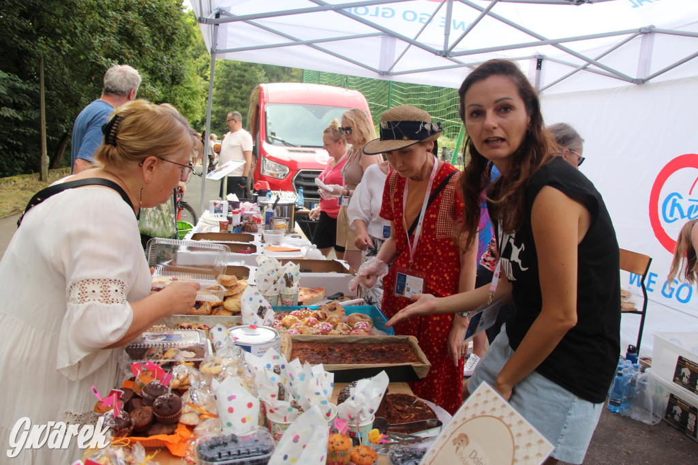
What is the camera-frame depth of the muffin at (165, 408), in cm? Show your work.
Opposite edges: (167, 392), (167, 424)
Physical span parallel to the image plane ≈ 9.1 cm
Span in the image = 424 - 392 = 32 px
Focal length ≈ 480 px
Depth = focal length * physical span / span in the image = 480 * 9.1 / 32 = 136.5 cm
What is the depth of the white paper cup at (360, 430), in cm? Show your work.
Opposite edges: (369, 418), (369, 445)
Physical span parallel to the image plane ≈ 7.7 cm
Span in the image = 445 - 418 = 27 px
Depth = focal length * physical span / span in the image = 480 * 7.7 / 27 = 136.9 cm
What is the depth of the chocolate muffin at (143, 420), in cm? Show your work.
Opposite edges: (143, 405), (143, 432)
Physical span parallel to the image plane ≈ 7.5 cm
Span in the image = 432 - 405 = 27 px
Depth = focal length * physical span / span in the image = 480 * 7.5 / 27 = 133.3 cm
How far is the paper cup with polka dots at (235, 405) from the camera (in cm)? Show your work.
Opposite edges: (230, 376), (230, 433)
Physical span parallel to the image plane ≈ 14.7 cm
Span in the image = 433 - 376 = 57 px
Depth = focal length * physical span / span in the image = 480 * 14.7 / 57 = 123.8 cm
